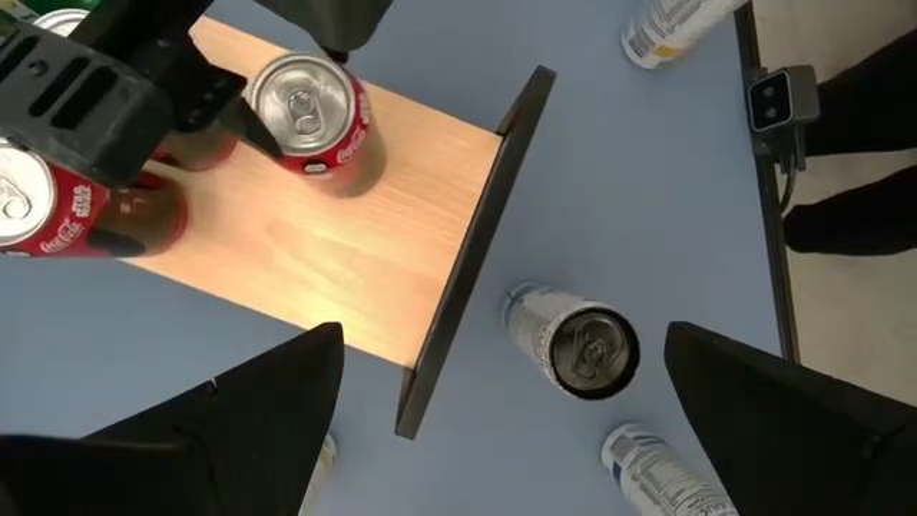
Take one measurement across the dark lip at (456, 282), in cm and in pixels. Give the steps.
True span ≈ 20.1 cm
Endpoints: (397, 434), (540, 66)
Span in the image = sqrt((540 - 397)^2 + (434 - 66)^2) = 395 px
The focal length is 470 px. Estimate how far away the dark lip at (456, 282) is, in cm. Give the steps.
Depth = focal length * true span / span in the image = 470 * 20.1 / 395 = 23.9 cm
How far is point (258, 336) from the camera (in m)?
0.40
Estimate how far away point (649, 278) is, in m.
0.42
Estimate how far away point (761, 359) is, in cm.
8.3
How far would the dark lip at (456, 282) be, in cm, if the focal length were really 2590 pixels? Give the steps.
Depth = focal length * true span / span in the image = 2590 * 20.1 / 395 = 131.8 cm
